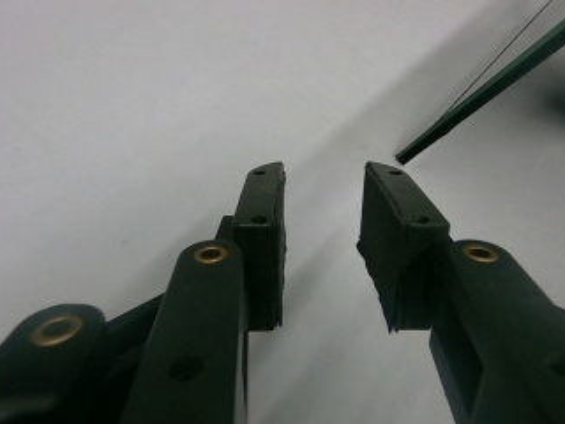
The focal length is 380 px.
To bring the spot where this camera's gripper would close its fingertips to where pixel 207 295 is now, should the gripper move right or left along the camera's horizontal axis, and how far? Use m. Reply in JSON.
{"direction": "left", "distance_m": 0.022}

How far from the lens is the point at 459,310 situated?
0.212 ft

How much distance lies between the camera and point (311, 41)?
19.9 cm

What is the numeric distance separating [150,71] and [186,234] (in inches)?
3.25

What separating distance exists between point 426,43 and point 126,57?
0.16 meters

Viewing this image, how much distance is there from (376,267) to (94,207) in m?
0.10

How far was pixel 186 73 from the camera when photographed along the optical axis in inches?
6.82

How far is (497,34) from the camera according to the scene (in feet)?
0.76

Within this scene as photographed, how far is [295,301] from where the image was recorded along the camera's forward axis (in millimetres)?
127

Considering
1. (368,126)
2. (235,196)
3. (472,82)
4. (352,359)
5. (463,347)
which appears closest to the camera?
(463,347)

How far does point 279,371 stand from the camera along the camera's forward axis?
11.6 centimetres

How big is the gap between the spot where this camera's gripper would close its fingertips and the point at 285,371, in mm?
54

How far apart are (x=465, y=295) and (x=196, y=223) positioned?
9.6cm

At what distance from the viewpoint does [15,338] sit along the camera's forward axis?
5.7 centimetres

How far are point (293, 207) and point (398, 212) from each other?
0.214 ft

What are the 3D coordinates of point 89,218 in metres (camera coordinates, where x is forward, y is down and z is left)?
(0.132, 0.002, 0.065)

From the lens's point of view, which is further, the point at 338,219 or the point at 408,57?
the point at 408,57

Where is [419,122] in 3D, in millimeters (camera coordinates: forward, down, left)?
(179, -42, -65)

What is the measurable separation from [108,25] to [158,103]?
5.5 centimetres

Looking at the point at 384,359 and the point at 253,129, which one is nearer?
the point at 384,359

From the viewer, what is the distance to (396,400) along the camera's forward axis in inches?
4.55

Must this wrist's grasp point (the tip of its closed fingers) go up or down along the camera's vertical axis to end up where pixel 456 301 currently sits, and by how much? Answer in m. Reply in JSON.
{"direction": "down", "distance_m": 0.020}

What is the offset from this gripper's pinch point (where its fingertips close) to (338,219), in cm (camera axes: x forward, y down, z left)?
(3.8, 0.8, -1.1)

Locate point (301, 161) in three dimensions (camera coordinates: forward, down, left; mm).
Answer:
(157, -21, -8)

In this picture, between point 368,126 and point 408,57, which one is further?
point 408,57

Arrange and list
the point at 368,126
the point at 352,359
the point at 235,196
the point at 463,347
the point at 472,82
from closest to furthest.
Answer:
the point at 463,347, the point at 352,359, the point at 235,196, the point at 368,126, the point at 472,82

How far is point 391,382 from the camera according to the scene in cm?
11.8
